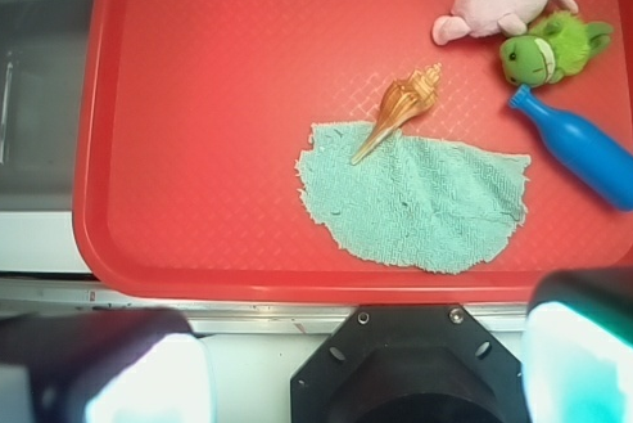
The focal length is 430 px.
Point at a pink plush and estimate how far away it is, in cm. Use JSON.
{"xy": [496, 7], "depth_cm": 27.6}
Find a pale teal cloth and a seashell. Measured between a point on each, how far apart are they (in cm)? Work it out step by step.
Pale teal cloth: at (420, 196), depth ≈ 29.3 cm
Seashell: at (403, 103), depth ≈ 27.6 cm
Difference across the image ≈ 6.3 cm
Depth difference = 29.3 − 27.6 = 1.7 cm
Straight-line distance = √(difference across the image² + depth difference²) = √(6.3² + 1.7²) = 6.5 cm
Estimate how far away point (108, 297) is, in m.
0.30
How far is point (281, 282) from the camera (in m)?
0.28
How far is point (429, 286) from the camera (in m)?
0.28
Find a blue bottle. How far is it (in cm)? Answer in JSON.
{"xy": [584, 149], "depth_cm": 27.3}
